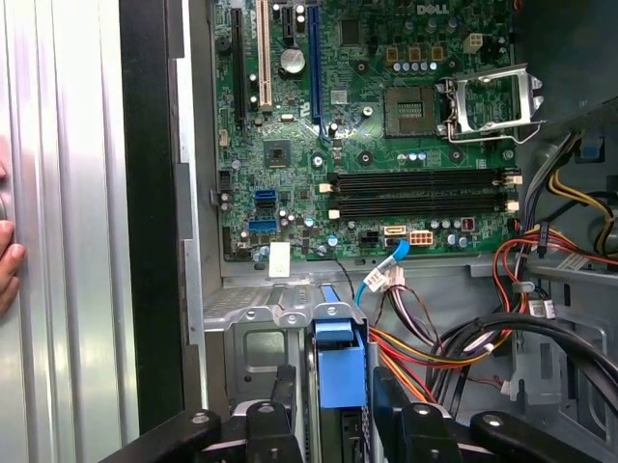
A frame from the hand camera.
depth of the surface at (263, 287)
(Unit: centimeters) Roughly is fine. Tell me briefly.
About 30 centimetres.
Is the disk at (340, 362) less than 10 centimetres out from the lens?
no
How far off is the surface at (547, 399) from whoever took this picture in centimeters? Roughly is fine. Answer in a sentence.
The surface at (547, 399) sits about 27 centimetres away.
